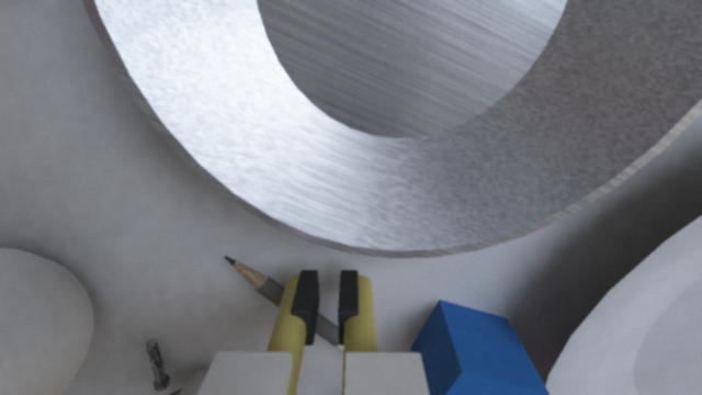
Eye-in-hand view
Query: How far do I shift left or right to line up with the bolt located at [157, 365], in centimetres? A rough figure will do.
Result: Best guess: 9 cm to the left.
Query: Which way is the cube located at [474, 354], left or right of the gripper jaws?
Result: My answer: right.
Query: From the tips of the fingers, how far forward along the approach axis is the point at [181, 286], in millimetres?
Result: Around 13 mm to go.
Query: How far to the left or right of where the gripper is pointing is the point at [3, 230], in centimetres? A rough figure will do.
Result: Should be 14 cm to the left.
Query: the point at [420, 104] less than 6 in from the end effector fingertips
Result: yes
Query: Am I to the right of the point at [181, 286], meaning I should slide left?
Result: yes
